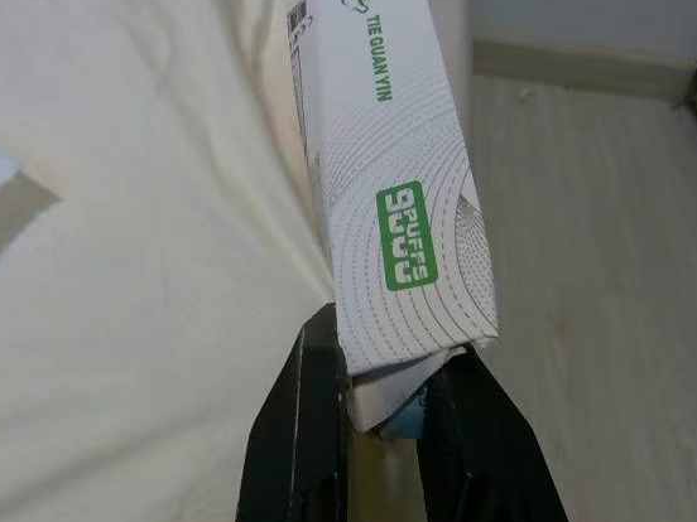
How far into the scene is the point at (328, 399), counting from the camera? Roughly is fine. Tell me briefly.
Roughly 7 cm from the viewpoint.
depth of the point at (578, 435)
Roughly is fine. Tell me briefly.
Depth: 56 cm.
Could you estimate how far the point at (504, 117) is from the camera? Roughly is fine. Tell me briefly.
About 88 cm from the camera.
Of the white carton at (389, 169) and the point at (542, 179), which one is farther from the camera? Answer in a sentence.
It's the point at (542, 179).
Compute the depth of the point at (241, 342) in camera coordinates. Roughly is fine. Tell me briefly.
Roughly 11 cm.
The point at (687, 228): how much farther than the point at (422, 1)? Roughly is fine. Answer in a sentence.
I'd say 65 cm.
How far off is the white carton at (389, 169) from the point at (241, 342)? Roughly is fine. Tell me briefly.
Estimated: 5 cm.
